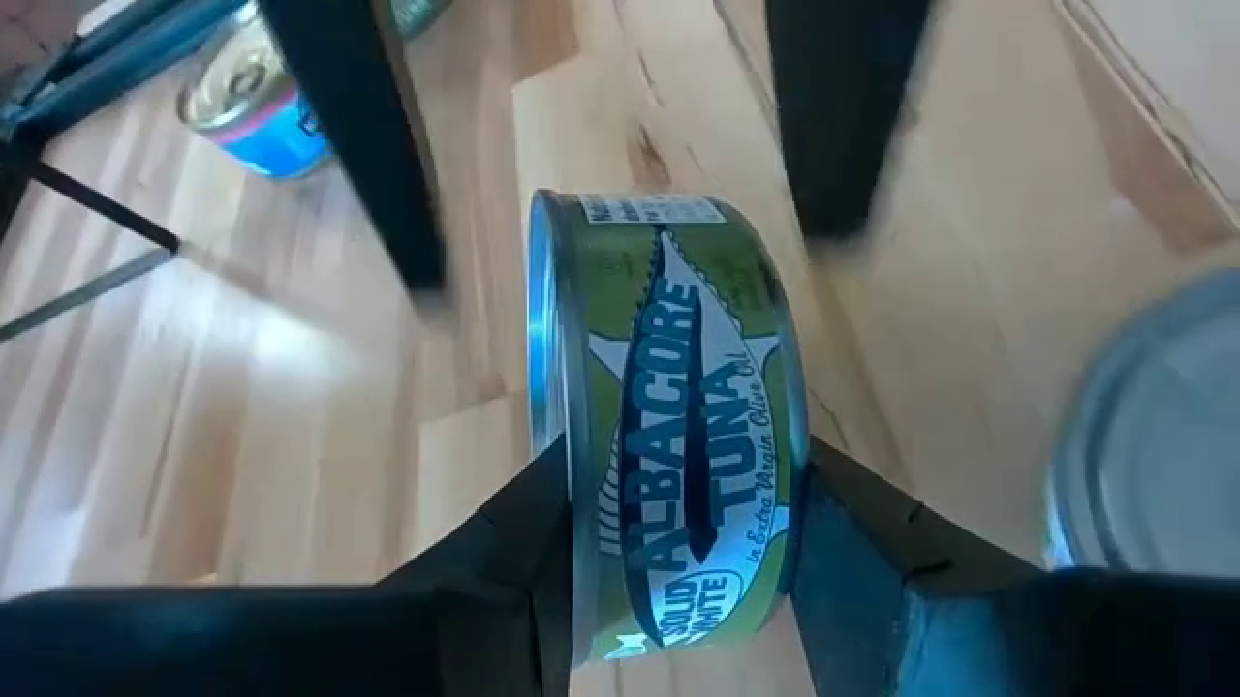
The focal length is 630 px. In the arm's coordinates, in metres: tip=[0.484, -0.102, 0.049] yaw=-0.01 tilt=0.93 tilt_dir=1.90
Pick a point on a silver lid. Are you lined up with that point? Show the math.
Silver lid: at (1147, 463)
Spot straight below the gripper: (682, 463)
Error right in the picture ≈ 0.072 m
Error up in the picture ≈ -0.003 m
Picture right, in the arm's axes = (cos(yaw), sin(yaw)) = (cos(-0.01), sin(-0.01)) = (1.000, -0.010)
Picture up, in the arm's axes = (-sin(yaw), cos(yaw)) = (0.010, 1.000)
Move = error right × picture right + error up × picture up = 0.072 × (1.000, -0.010) + (-0.003) × (0.010, 1.000) = (0.072, -0.004) m
Goal = tip + move = (0.484, -0.102) + (0.072, -0.004) = (0.556, -0.106) m
Distance to move = √(0.072² + (-0.004)²) = 0.072 m
Lined up (within 0.02 m)? 0.072 ≥ 0.02, so no
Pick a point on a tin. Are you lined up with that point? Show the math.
Tin: at (665, 361)
Spot straight below the gripper: (682, 463)
Error right in the picture ≈ 0.010 m (as if seen from straight overhead; perspective puts the point's pixel left of the landing spot)
Error up in the picture ≈ 0.002 m
Picture right, in the arm's axes = (cos(yaw), sin(yaw)) = (cos(-0.01), sin(-0.01)) = (1.000, -0.010)
Picture up, in the arm's axes = (-sin(yaw), cos(yaw)) = (0.010, 1.000)
Move = error right × picture right + error up × picture up = 0.010 × (1.000, -0.010) + 0.002 × (0.010, 1.000) = (0.010, 0.002) m
Goal = tip + move = (0.484, -0.102) + (0.010, 0.002) = (0.494, -0.100) m
Distance to move = √(0.010² + 0.002²) = 0.010 m
Lined up (within 0.02 m)? 0.010 < 0.02, so yes
